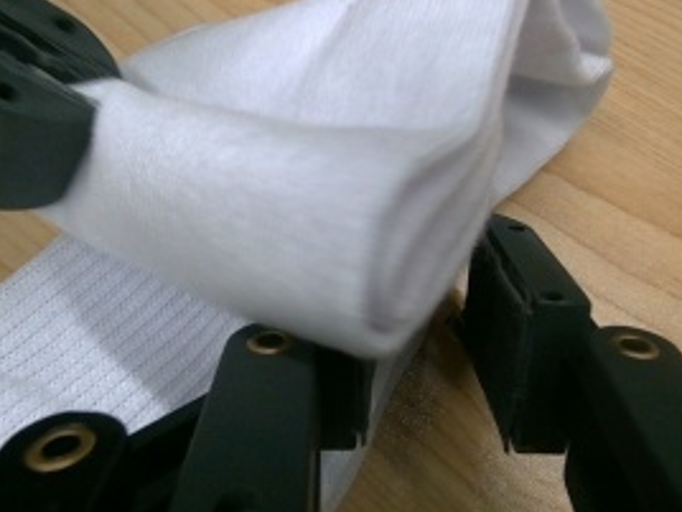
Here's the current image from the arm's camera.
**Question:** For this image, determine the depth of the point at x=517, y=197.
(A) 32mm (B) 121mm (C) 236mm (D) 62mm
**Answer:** (B)

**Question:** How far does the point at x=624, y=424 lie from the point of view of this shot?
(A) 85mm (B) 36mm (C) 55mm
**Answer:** (C)

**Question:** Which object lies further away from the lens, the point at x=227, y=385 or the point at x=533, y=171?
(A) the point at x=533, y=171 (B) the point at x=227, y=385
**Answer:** (A)

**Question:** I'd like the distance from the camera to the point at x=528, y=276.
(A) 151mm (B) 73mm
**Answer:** (B)

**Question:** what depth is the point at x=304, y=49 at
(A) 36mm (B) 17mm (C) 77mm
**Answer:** (C)

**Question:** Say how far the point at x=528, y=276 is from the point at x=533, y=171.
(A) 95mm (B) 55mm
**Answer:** (B)

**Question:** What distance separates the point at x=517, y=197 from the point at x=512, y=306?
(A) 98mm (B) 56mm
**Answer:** (B)

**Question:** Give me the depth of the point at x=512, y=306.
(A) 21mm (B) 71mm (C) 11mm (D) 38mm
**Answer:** (B)

